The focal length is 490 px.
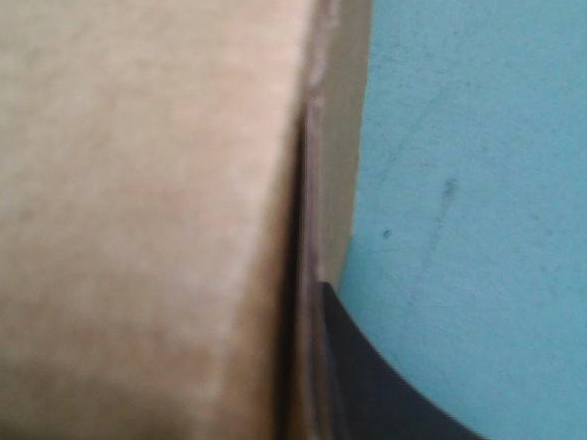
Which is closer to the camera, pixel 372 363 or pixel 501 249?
pixel 372 363

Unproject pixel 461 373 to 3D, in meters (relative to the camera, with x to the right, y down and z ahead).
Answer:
(0.071, 0.065, 0.218)

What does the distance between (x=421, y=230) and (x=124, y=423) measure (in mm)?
171

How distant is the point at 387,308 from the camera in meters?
0.23

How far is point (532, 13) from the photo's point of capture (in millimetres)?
258

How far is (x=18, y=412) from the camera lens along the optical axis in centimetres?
9.9

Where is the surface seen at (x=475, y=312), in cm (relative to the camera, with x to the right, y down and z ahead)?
(8.0, 4.0, 22.3)

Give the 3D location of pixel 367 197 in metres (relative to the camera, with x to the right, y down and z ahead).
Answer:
(0.036, -0.011, 0.243)

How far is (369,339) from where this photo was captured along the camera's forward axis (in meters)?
0.23

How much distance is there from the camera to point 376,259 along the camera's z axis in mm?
235

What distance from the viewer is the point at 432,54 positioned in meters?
0.26

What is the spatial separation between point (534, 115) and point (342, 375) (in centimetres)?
21.0

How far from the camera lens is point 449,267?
0.753 ft

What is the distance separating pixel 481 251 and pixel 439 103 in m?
0.08

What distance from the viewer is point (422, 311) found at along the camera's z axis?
22.6 cm

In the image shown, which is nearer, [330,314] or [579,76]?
[330,314]

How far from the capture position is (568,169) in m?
0.23

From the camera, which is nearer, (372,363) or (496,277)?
(372,363)

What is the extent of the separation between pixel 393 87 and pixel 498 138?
0.06 meters

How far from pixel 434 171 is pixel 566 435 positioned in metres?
0.12

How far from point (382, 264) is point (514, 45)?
0.13 meters
